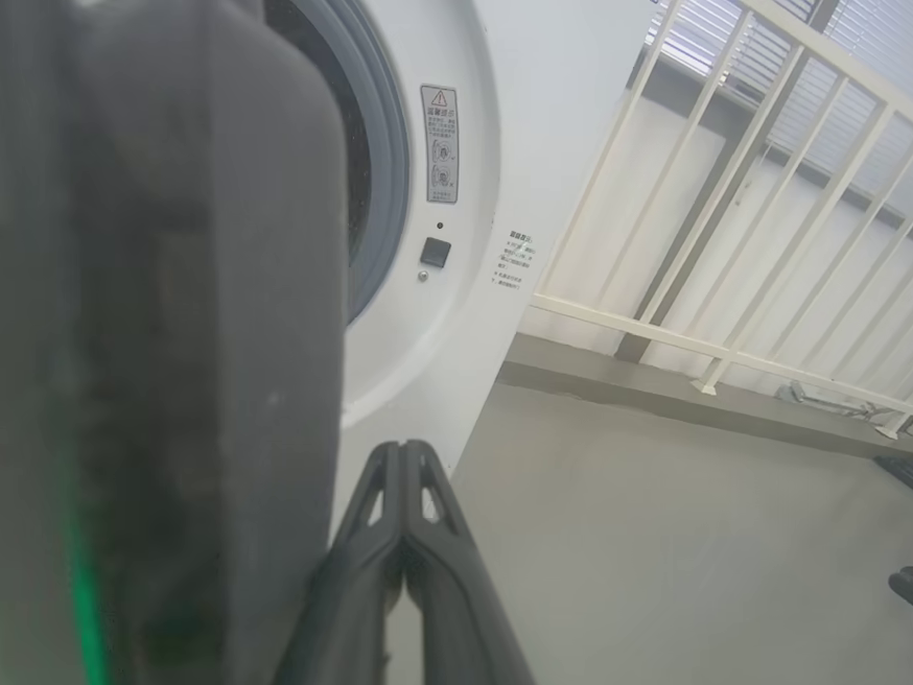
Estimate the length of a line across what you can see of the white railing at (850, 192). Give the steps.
Actual size ~ 73.0 cm
Endpoints: (762, 371), (901, 91)
Size in pixels = sqrt((901 - 762)**2 + (371 - 91)**2) = 313 px
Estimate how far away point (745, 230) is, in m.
1.25
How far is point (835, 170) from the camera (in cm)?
118.5
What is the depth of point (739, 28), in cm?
100.7
